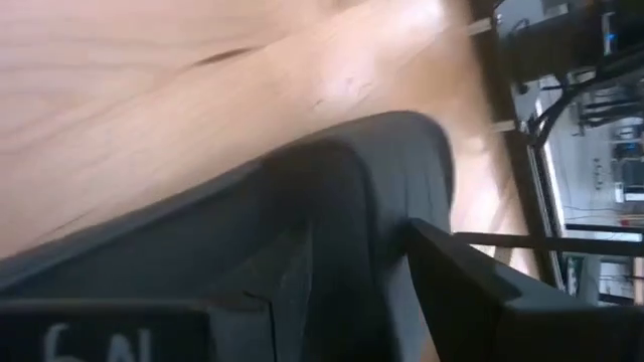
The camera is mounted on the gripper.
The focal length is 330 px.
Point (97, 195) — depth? approximately 10.0 cm
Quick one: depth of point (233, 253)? approximately 12.1 cm
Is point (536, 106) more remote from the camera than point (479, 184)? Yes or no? yes
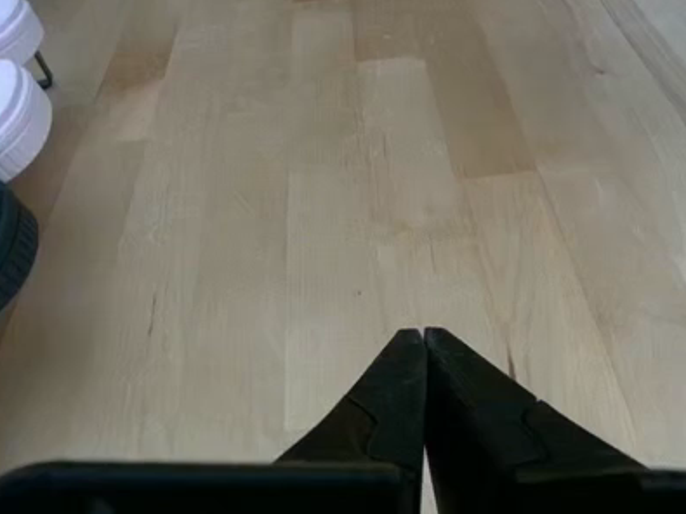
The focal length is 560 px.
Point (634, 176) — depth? approximately 30.0 cm
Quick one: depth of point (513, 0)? approximately 43.4 cm
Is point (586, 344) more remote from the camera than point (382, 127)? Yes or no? no
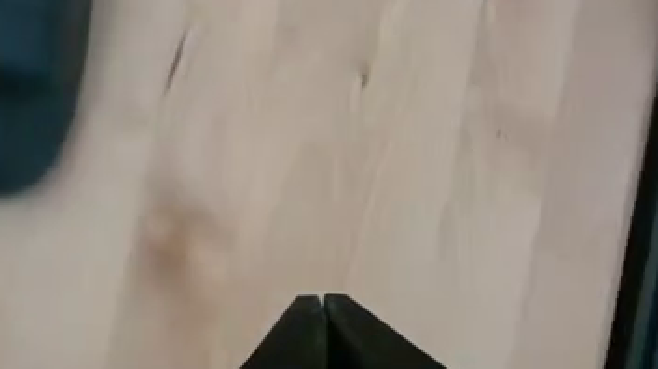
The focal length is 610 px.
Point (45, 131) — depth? approximately 23.1 cm
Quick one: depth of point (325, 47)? approximately 27.7 cm
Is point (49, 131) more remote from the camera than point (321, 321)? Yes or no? yes
